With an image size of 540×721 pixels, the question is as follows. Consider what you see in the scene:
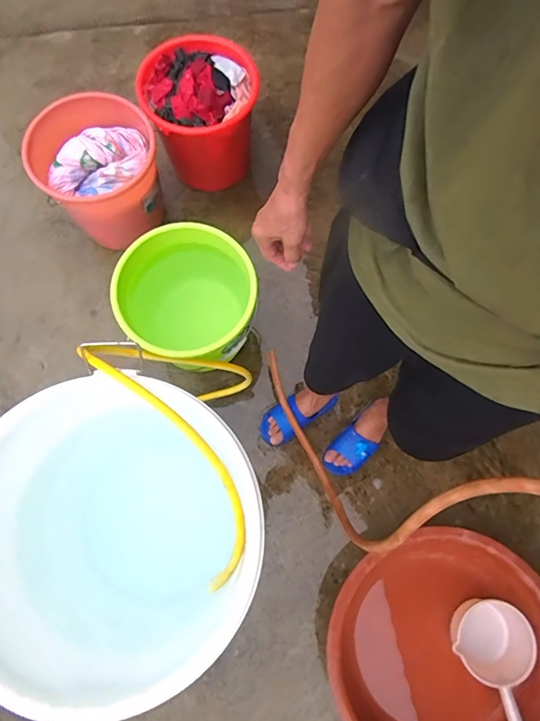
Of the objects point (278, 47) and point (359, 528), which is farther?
point (278, 47)

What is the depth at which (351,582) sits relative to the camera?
1107mm

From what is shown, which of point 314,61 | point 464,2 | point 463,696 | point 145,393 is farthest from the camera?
point 463,696

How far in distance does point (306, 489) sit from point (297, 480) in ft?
0.119

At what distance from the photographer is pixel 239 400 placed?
4.733ft

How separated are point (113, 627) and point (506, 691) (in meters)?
0.888

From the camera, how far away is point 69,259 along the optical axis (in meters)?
1.461

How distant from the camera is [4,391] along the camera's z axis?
136.5 centimetres

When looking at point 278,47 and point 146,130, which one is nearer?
point 146,130

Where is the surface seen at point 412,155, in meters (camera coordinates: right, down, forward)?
(0.118, -0.169, 0.378)

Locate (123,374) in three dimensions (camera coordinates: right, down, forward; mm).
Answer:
(-265, 25, 825)

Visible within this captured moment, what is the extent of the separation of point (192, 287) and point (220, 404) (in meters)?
0.366

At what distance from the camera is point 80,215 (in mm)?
1304

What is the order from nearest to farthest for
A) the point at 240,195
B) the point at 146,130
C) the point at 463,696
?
the point at 463,696 < the point at 146,130 < the point at 240,195

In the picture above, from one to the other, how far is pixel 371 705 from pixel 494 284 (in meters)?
1.156

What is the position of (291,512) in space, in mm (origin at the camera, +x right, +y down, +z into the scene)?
(61, 423, 1275)

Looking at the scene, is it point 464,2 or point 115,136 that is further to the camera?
point 115,136

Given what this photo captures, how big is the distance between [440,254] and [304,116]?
0.728ft

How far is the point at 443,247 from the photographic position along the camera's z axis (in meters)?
0.389

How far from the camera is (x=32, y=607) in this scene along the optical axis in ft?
2.704

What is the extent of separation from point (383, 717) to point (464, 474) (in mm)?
628

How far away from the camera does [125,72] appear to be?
175.0 cm

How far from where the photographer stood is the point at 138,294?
1214mm
